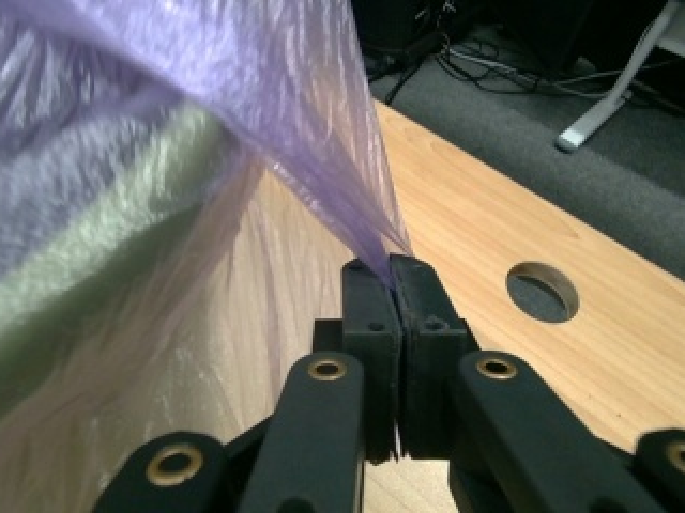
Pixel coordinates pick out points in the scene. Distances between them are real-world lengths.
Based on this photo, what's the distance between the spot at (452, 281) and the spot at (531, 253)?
~6.8cm
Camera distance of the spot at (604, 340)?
~29.1cm
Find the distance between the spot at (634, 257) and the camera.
~33.9cm
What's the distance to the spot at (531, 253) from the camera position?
~33.0cm
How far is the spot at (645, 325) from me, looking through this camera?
~30.2cm
